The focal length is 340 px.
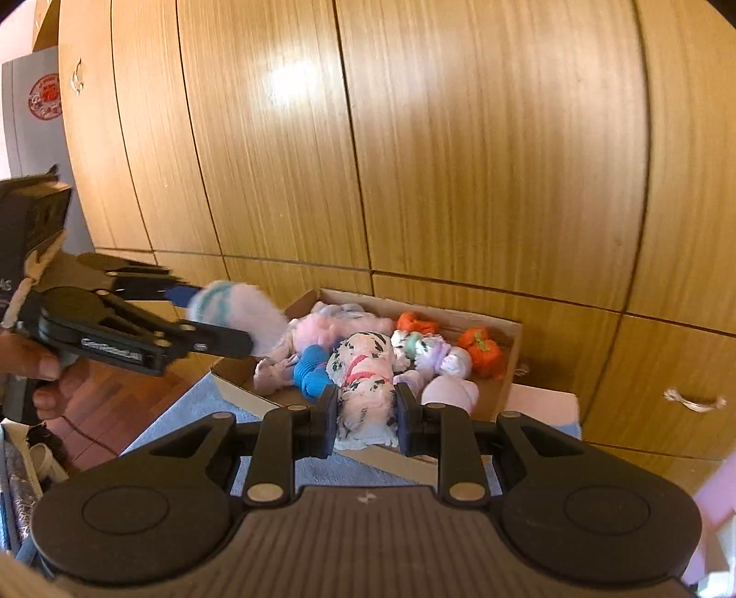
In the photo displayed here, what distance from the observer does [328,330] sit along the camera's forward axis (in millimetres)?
403

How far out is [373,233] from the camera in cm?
42.5

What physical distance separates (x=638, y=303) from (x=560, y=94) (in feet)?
0.78

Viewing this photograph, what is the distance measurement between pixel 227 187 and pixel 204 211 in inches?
3.80

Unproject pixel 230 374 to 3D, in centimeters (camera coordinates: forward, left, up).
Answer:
(37.9, 15.5, -7.1)

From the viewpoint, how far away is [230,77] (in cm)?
40.4

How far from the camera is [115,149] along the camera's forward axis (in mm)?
665

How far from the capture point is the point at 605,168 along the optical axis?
9.96 inches

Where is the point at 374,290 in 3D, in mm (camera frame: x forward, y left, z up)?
(470, -18, 32)

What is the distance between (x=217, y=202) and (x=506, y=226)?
1.565ft

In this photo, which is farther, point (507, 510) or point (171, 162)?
point (171, 162)

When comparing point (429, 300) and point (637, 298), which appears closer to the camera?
point (637, 298)

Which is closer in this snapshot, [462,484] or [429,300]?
[462,484]

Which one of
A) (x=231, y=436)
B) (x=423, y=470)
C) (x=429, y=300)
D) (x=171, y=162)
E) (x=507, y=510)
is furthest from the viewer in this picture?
(x=171, y=162)

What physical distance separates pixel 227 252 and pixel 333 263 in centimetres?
25.0

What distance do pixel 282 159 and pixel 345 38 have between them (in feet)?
0.63

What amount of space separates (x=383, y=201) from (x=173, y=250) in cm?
56.9

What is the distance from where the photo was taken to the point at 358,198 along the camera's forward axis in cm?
41.1

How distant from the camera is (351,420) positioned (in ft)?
0.40

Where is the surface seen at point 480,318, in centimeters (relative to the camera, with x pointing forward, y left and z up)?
(39.9, -14.4, -0.6)

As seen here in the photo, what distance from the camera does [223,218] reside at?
1.850 feet

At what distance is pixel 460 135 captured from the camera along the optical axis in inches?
12.31

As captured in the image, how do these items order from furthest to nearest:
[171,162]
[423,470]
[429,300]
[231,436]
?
[171,162], [429,300], [423,470], [231,436]
